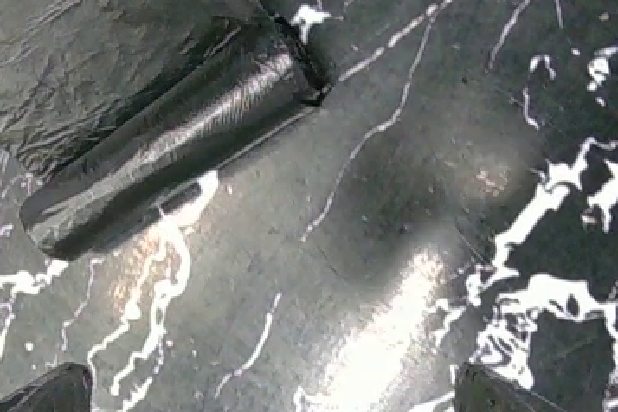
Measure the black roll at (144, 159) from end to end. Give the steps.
True span ≈ 12.5 cm
Opposite edges: (31, 238), (302, 51)
Apparent span = √((302 - 31)² + (238 - 51)²) = 329 px
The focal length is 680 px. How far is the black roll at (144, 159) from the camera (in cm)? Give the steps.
Depth = focal length × true span / apparent span = 680 × 12.5 / 329 = 25.8 cm
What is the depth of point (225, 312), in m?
0.276
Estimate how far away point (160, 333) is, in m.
0.289
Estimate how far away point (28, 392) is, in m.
0.125
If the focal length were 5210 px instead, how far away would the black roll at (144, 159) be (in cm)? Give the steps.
Depth = focal length × true span / apparent span = 5210 × 12.5 / 329 = 197.9 cm
